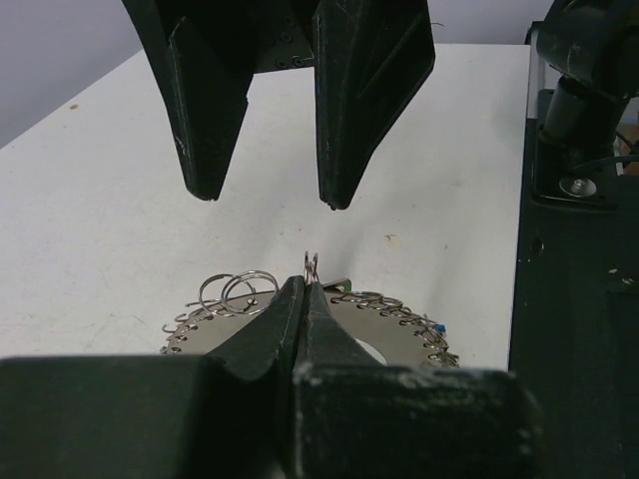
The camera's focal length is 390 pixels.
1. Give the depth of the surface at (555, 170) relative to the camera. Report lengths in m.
0.376
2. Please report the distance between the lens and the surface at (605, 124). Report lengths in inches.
14.2
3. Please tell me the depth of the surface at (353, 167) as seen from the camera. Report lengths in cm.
14.2
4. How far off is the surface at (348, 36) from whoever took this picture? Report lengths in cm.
12.3
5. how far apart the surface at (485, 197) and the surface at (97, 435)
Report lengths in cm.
39.3
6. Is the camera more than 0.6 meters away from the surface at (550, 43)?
No
